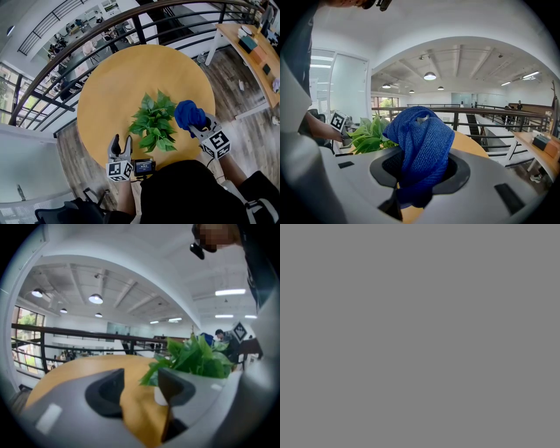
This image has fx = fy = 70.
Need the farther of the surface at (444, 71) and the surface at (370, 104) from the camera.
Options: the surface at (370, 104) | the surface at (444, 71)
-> the surface at (444, 71)
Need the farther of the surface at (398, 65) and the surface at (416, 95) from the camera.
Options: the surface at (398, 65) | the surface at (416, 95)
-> the surface at (416, 95)
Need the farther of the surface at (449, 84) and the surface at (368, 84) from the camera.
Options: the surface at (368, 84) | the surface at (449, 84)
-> the surface at (449, 84)
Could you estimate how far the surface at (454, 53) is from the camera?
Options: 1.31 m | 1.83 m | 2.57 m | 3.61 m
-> 2.57 m
